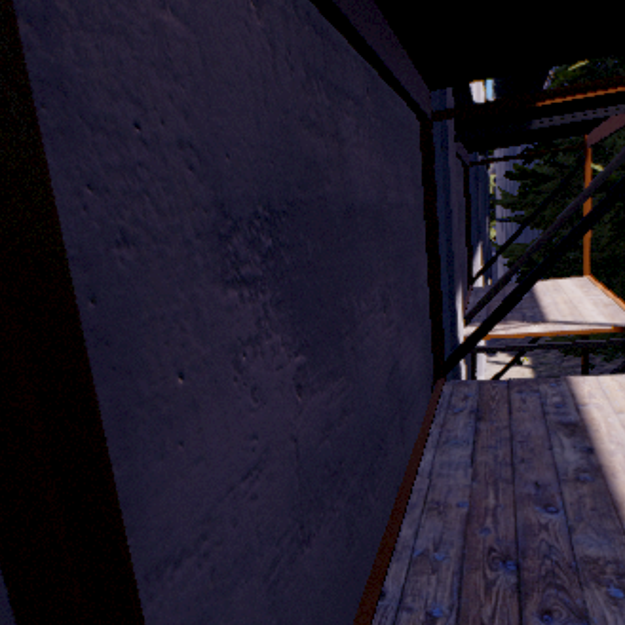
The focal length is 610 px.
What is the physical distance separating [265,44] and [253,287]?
68cm

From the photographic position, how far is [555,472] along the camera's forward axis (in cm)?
306

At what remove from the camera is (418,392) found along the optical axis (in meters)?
4.44

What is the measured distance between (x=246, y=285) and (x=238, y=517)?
0.55m

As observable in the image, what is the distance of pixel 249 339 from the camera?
4.87 ft

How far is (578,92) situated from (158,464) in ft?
14.3

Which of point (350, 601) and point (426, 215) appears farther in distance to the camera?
point (426, 215)

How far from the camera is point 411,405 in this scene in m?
4.04

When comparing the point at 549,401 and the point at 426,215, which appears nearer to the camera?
the point at 549,401

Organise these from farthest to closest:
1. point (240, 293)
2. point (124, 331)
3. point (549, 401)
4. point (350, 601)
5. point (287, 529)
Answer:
point (549, 401)
point (350, 601)
point (287, 529)
point (240, 293)
point (124, 331)

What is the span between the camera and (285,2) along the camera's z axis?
196 cm

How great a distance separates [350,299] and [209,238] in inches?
50.2

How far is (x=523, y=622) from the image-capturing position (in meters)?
1.92

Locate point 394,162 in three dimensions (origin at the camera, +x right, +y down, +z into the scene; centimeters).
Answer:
(47, -86, 383)

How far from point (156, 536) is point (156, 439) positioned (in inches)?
6.7

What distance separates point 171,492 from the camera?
3.50ft

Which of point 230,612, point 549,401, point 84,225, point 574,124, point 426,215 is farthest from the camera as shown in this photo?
point 574,124

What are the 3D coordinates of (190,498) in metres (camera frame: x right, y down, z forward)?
(-0.24, 0.37, 1.13)

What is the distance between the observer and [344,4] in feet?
6.94

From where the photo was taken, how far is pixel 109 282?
957mm

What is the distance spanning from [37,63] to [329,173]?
5.07ft

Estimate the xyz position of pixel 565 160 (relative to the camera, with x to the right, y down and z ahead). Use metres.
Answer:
(6.52, -3.79, 17.07)
